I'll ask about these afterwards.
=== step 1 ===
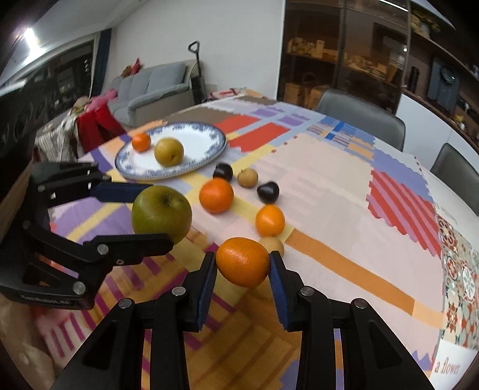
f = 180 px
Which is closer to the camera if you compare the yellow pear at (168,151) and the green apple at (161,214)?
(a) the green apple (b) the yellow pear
a
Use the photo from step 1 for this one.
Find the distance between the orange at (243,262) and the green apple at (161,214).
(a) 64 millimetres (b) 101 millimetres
a
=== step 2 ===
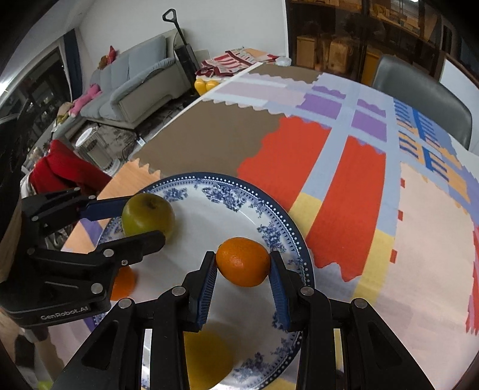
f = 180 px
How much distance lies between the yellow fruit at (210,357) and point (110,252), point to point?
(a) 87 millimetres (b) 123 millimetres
a
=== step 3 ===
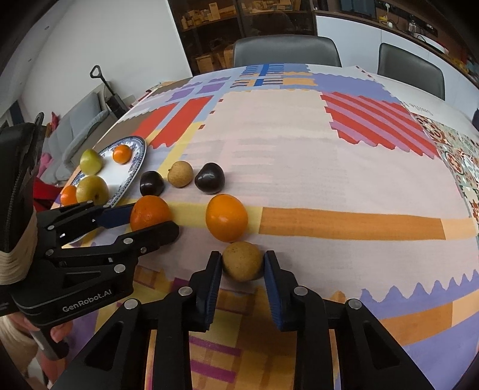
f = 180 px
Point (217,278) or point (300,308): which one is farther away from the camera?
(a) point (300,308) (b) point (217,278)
b
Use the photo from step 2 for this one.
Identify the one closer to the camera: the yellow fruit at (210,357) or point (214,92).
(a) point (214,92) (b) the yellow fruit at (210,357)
b
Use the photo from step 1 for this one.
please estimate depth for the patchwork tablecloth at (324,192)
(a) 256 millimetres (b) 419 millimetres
a
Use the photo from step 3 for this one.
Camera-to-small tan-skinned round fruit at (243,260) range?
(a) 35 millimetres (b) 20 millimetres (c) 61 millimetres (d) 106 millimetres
d
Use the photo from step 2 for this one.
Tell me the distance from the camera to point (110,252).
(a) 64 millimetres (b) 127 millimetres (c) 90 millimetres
c
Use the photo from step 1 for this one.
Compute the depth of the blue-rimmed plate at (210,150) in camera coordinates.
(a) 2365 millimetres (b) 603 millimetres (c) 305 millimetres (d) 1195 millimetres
c
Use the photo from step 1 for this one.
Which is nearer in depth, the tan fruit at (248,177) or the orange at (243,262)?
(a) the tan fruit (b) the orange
b
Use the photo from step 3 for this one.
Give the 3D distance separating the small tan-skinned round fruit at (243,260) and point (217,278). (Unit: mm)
19 millimetres.
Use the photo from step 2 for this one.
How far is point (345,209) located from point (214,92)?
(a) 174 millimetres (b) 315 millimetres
b
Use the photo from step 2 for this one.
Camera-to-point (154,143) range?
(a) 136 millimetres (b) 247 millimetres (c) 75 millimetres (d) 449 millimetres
b
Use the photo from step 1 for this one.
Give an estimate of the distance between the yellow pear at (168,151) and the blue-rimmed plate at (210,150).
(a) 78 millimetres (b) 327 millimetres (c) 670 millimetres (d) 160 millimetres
a
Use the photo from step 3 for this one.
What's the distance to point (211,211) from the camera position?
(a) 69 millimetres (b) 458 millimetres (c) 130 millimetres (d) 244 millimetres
c
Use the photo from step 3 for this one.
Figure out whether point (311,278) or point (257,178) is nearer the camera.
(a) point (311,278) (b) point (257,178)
a
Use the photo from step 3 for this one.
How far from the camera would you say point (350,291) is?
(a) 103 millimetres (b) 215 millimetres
a
